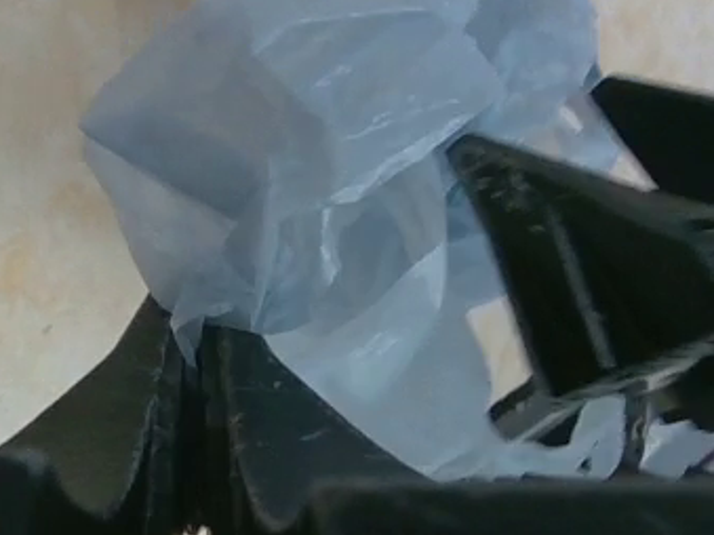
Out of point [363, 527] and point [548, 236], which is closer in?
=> Point [363, 527].
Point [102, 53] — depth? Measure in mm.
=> Around 285 mm.
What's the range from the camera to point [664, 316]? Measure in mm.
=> Around 240 mm.
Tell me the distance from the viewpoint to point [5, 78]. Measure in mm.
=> Around 262 mm.
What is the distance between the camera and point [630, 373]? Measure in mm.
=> Around 250 mm.
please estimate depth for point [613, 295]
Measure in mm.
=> Around 249 mm.
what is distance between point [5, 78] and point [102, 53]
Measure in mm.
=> Around 36 mm.
